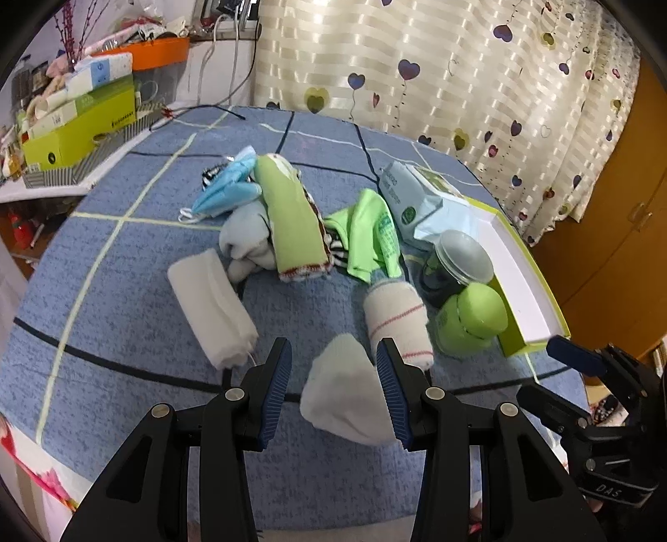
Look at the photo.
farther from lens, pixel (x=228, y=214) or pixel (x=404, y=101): pixel (x=404, y=101)
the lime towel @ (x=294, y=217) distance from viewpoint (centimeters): 20
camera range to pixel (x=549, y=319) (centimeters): 29
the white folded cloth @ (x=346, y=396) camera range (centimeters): 13
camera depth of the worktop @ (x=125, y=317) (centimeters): 16
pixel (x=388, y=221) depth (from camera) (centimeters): 25
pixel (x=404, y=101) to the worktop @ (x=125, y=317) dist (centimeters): 81
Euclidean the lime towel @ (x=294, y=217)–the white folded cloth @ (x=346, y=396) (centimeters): 14
